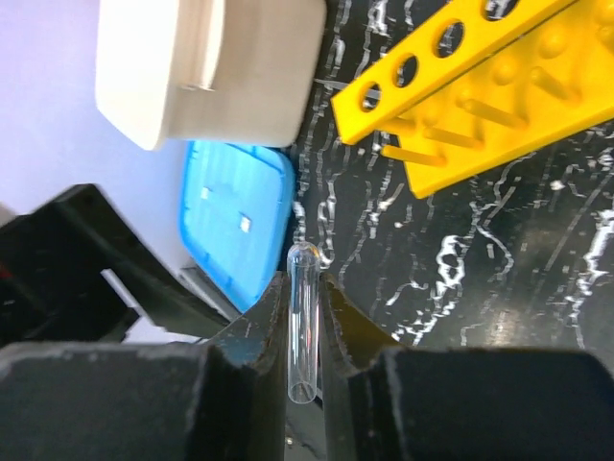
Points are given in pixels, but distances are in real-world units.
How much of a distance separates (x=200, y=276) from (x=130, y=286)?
55.5cm

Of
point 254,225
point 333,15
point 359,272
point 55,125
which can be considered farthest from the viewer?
point 55,125

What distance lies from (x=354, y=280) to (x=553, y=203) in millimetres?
204

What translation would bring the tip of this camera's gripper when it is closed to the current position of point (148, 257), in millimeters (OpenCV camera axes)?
(-92, -6, 67)

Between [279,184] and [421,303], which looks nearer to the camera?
[421,303]

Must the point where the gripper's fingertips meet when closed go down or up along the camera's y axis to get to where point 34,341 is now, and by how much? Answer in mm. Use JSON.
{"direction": "down", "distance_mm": 36}

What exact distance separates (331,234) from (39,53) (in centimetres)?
52.6

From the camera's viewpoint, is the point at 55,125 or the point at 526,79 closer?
the point at 526,79

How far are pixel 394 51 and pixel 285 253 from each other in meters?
0.308

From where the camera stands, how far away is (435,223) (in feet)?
1.075

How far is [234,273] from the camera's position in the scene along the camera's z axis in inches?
23.49

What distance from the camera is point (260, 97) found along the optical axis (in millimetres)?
420

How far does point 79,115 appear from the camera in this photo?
0.613m

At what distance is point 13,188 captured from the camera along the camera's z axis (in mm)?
592

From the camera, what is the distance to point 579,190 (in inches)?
9.58

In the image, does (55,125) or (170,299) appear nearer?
(170,299)

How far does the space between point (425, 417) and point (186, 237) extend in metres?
0.751

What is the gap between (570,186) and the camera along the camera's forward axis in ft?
0.813

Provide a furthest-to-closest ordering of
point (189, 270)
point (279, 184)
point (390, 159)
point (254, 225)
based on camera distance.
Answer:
1. point (189, 270)
2. point (254, 225)
3. point (279, 184)
4. point (390, 159)

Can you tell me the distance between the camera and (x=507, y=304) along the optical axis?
0.917 ft

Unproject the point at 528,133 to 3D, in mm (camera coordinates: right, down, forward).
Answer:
(149, -69, 255)

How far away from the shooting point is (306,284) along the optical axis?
0.148 m

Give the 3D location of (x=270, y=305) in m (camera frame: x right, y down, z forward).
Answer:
(-0.011, 0.020, 0.105)

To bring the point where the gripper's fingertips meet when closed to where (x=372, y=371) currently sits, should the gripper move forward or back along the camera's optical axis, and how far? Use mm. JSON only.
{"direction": "back", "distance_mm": 107}

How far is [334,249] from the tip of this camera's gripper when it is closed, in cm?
28.1

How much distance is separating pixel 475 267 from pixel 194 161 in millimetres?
565

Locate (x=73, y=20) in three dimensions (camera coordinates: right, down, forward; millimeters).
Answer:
(-365, -328, 570)
